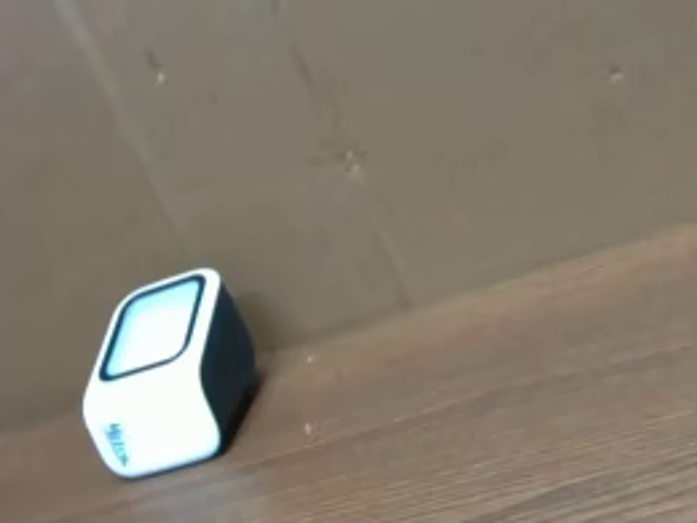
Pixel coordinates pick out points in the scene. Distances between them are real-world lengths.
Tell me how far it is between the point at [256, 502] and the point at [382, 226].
Approx. 232mm
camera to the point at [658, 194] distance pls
Approx. 589mm
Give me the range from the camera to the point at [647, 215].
Approx. 597mm
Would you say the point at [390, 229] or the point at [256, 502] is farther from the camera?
The point at [390, 229]
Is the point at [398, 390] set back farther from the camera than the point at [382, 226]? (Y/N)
N
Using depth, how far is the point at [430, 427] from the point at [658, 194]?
Approx. 240mm
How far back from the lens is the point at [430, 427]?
Approx. 495mm
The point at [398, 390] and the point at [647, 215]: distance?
Approx. 217mm
